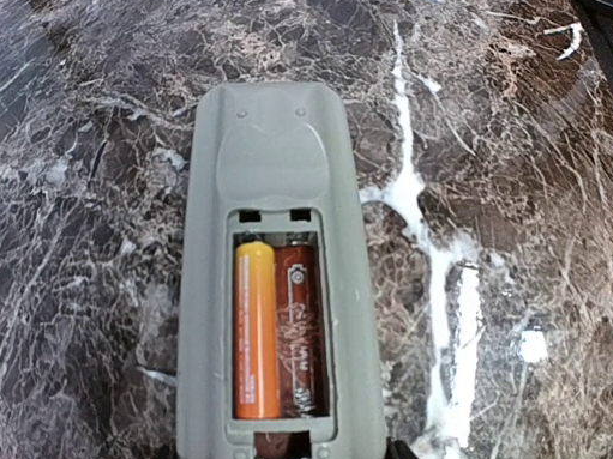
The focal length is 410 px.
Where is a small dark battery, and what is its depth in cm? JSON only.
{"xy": [299, 303], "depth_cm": 9.9}
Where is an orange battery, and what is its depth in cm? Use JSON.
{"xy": [256, 364], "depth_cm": 8.9}
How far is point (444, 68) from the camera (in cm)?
15.8
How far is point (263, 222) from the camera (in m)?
0.107
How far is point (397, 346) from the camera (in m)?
0.112
